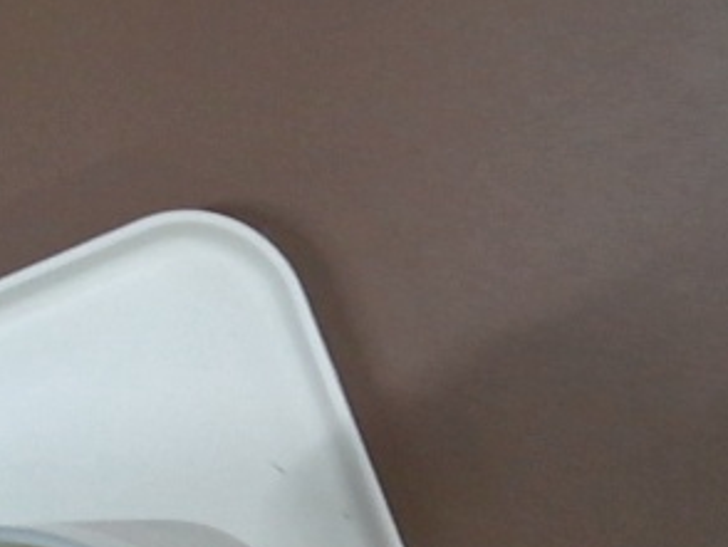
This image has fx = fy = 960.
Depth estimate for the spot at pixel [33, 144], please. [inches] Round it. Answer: about 11 in
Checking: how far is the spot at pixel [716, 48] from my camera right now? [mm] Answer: about 257 mm
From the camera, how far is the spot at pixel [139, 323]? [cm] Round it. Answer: about 26 cm
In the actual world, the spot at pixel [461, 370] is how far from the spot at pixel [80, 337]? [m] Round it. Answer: about 0.11 m
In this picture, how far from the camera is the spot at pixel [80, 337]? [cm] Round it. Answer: about 26 cm
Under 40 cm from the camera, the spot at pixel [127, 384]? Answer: yes
